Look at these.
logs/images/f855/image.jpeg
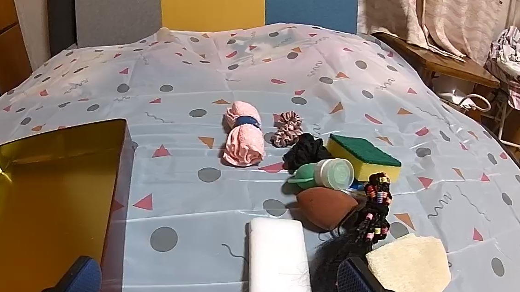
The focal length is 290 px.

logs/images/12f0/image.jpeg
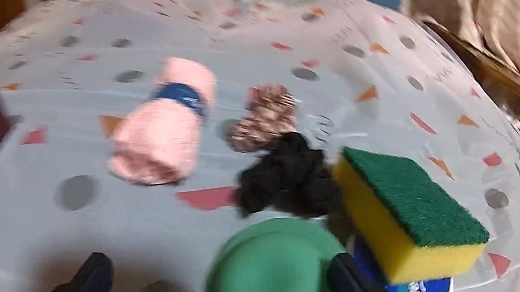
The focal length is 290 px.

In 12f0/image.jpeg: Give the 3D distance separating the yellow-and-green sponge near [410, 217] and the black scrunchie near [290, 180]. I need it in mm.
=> 69 mm
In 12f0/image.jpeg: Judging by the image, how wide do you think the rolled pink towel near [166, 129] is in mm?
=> 51 mm
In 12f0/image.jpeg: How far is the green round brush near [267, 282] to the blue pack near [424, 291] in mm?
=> 90 mm
